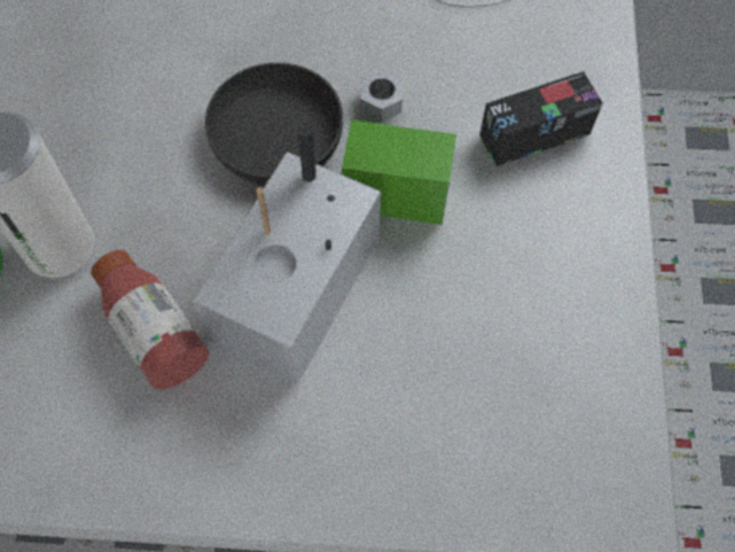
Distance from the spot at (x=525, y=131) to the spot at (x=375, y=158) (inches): 4.6 in
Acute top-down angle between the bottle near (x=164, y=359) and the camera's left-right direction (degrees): 54°
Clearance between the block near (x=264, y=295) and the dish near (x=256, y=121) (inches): 0.4 in
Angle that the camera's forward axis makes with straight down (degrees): 26°
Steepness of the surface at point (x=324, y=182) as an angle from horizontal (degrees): 0°
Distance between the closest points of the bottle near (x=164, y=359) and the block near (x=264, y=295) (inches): 0.2 in
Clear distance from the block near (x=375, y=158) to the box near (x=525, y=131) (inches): 1.5 in
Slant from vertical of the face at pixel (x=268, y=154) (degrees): 90°
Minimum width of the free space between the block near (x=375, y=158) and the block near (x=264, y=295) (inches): 0.4 in
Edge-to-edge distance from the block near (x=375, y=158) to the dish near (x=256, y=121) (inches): 0.5 in
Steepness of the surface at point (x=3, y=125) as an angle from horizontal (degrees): 0°
